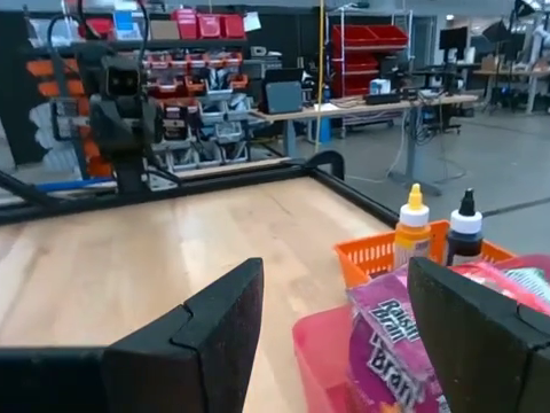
Looking through the camera, point (x=368, y=223) is about 0.573 meters away.
Of point (x=303, y=333) and point (x=534, y=162), the camera is farther from point (x=534, y=162).
For point (x=536, y=260) versus point (x=243, y=360), the deeper object is point (x=536, y=260).
The camera's distance to point (x=403, y=32) is greater than its distance to point (x=33, y=286) by 4.600 meters.
The 3D distance between point (x=303, y=333) and point (x=536, y=260) comes to 0.227 meters.
In the real scene, point (x=33, y=286) and point (x=534, y=162) are separated by 4.281 meters, point to point.
